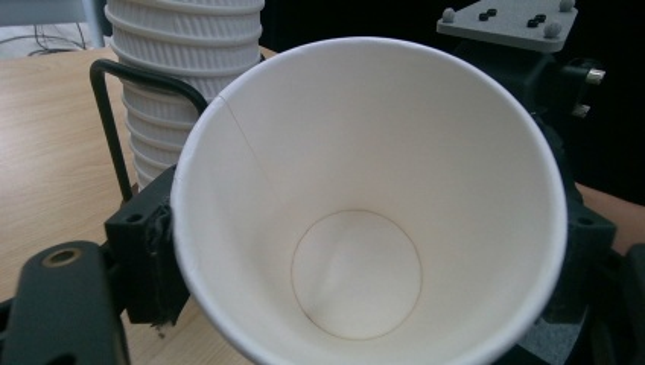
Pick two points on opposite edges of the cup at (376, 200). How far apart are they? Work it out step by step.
Real size ≈ 8.3 cm
Opposite edges: (171, 200), (563, 200)
Size in the image = 563 - 171 = 392 px
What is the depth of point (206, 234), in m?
0.078
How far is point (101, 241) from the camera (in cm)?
22.9
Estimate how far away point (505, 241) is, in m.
0.079
